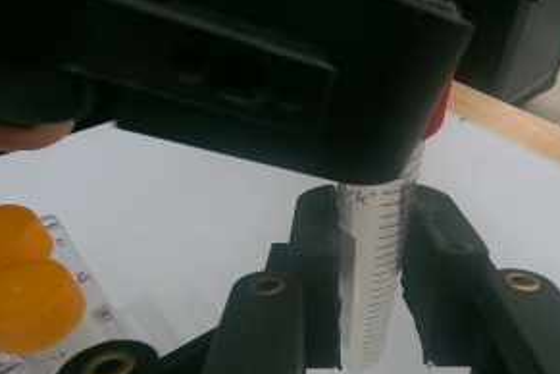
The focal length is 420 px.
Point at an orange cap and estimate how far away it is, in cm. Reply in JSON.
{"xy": [27, 299], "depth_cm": 9.3}
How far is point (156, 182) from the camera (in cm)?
31.3
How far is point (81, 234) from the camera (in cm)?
27.1
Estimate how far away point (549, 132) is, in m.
0.43
